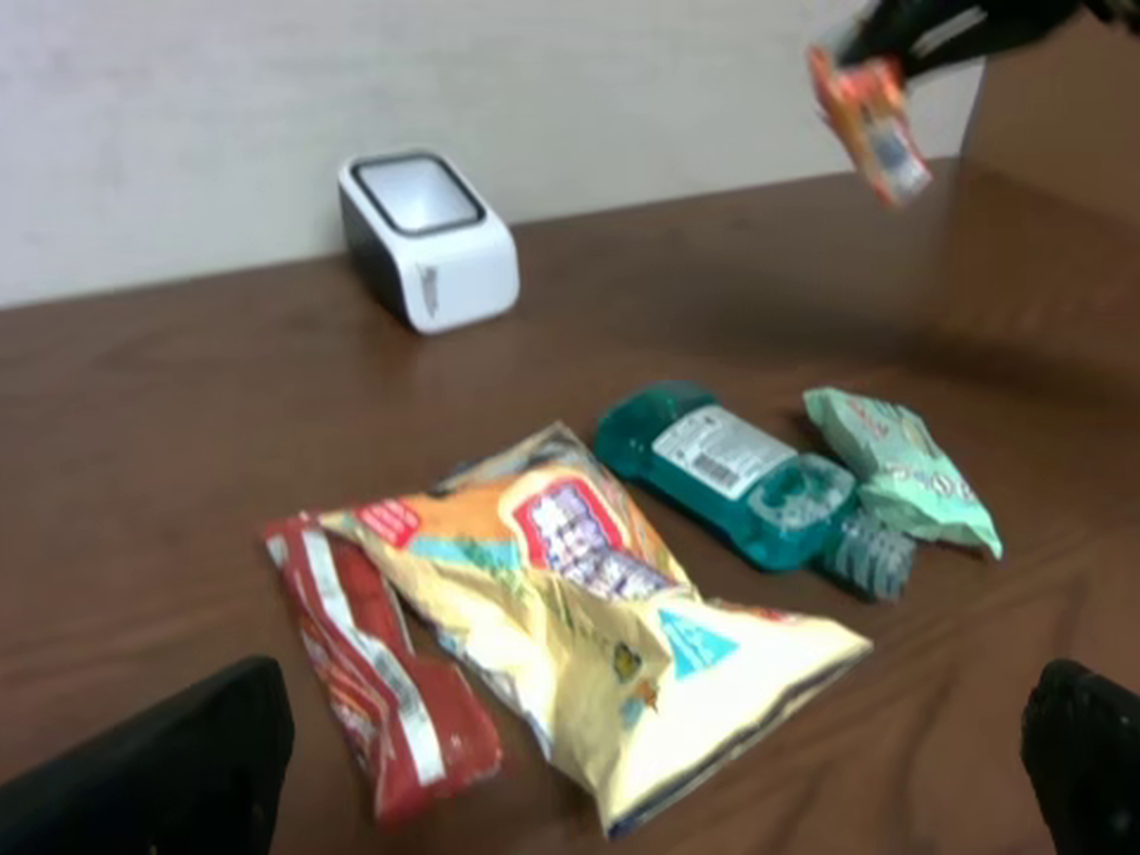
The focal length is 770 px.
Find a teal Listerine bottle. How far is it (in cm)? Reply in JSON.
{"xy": [770, 495], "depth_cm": 37.1}
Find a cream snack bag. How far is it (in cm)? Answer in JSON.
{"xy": [649, 675], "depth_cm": 25.1}
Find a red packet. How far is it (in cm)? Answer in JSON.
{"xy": [412, 716], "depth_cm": 26.5}
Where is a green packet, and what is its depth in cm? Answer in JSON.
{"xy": [917, 497], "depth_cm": 38.3}
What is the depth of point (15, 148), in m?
0.481
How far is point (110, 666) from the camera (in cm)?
30.4
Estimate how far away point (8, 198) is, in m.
0.491
